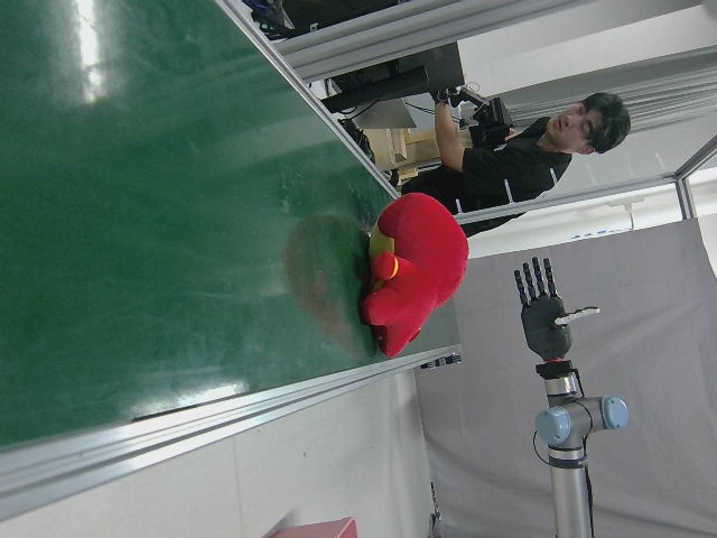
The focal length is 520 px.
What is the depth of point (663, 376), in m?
1.521
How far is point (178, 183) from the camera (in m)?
0.255
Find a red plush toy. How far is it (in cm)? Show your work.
Position in the image: (419, 243)
Endpoints: (370, 242), (442, 304)
Apparent size = √((442 − 370)² + (304 − 242)²) = 95 px
Real size ≈ 11.1 cm
Depth = focal length × real size / apparent size = 520 × 11.1 / 95 = 60.8 cm
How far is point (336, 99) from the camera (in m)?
1.232
